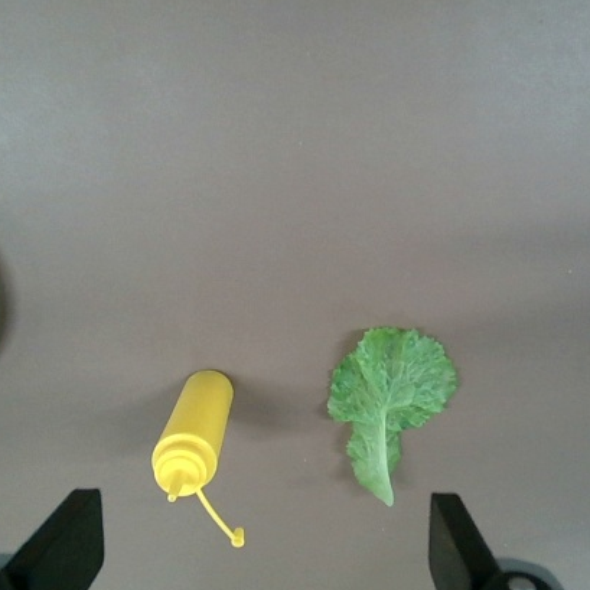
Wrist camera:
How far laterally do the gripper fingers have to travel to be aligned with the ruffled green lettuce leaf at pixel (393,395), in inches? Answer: 3.7 right
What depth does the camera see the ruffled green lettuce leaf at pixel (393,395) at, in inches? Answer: 20.6
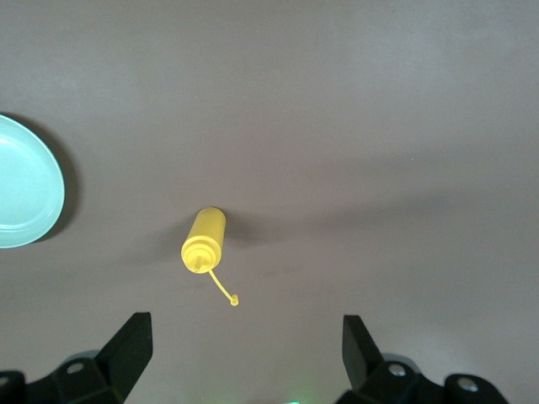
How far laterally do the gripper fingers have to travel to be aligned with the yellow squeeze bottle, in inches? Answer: 2.7 left
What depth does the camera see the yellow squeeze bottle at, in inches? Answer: 15.9
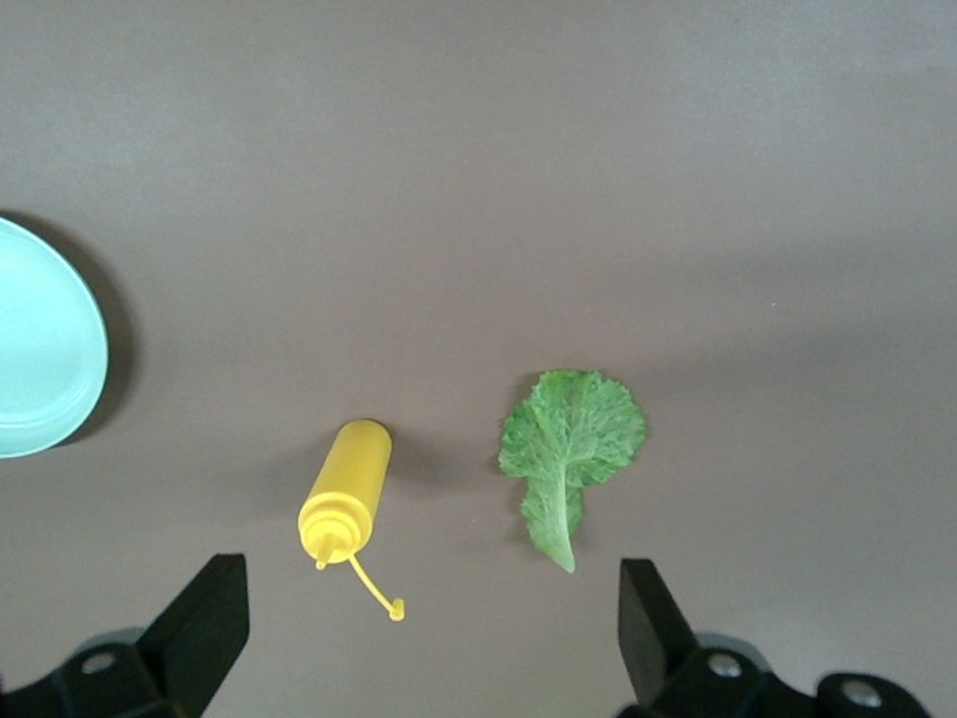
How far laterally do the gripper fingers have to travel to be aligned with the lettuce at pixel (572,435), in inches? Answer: 3.5 right
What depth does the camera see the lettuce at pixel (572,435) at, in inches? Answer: 20.6
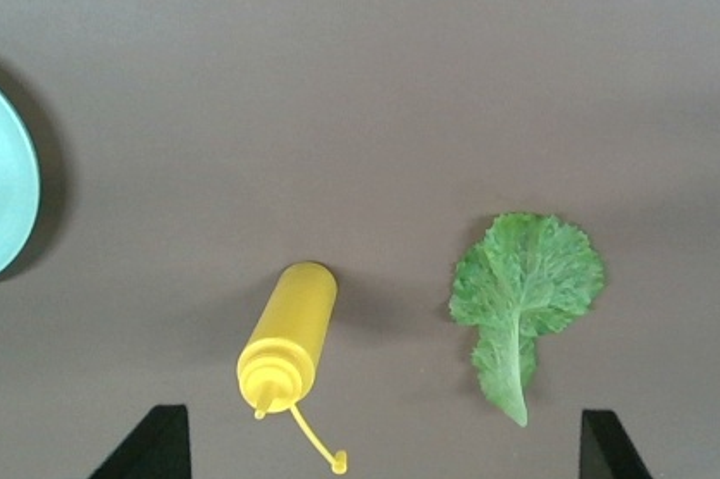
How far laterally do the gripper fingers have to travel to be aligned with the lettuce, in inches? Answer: 3.3 right
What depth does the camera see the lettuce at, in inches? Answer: 20.6
